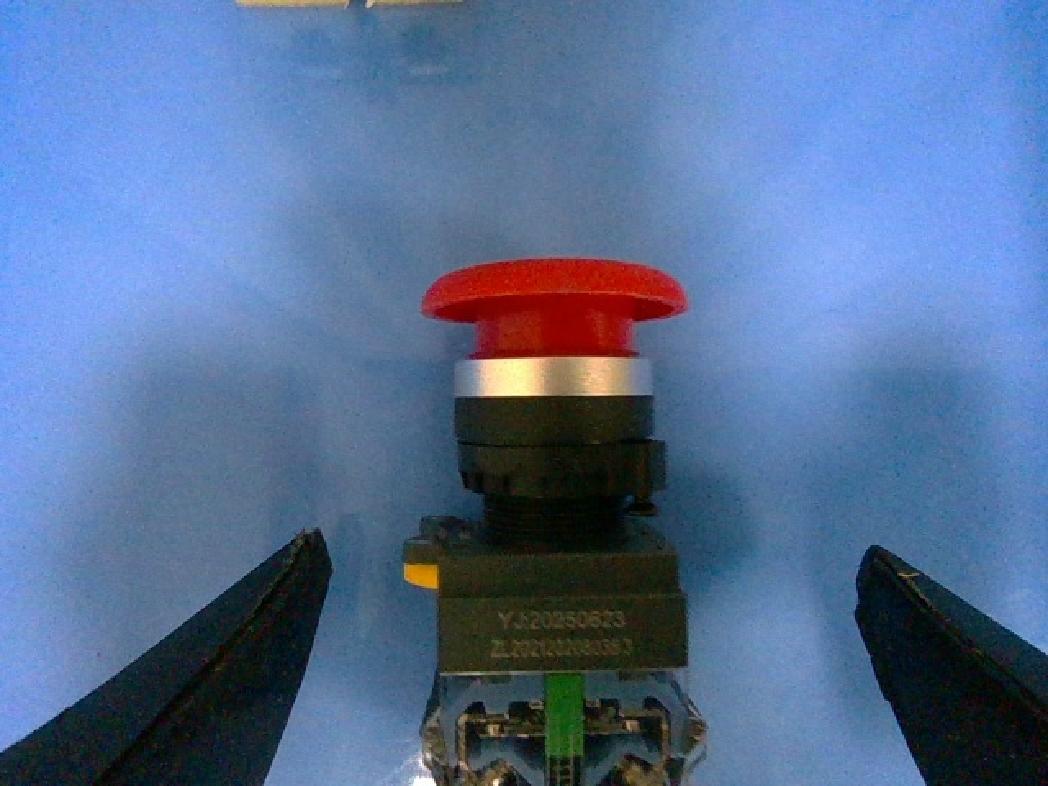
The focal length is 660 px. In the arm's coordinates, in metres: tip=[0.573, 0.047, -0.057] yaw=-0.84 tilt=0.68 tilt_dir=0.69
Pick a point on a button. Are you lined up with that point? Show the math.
Button: pixel (554, 490)
Where the gripper would land if it went straight down: (580, 540)
Offset right in the picture ≈ -0.005 m
Offset up in the picture ≈ 0.007 m
Picture right, in the arm's axes = (cos(yaw), sin(yaw)) = (cos(-0.84), sin(-0.84)) = (0.667, -0.745)
Picture up, in the arm's axes = (-sin(yaw), cos(yaw)) = (0.745, 0.667)
Move = offset right × picture right + offset up × picture up = -0.005 × (0.667, -0.745) + 0.007 × (0.745, 0.667) = (0.002, 0.008) m
New position = tip + move = (0.573, 0.047) + (0.002, 0.008) = (0.575, 0.055) m
Length of the move = √(0.002² + 0.008²) = 0.008 m
Lined up (within 0.02 m)? 0.008 < 0.02, so yes
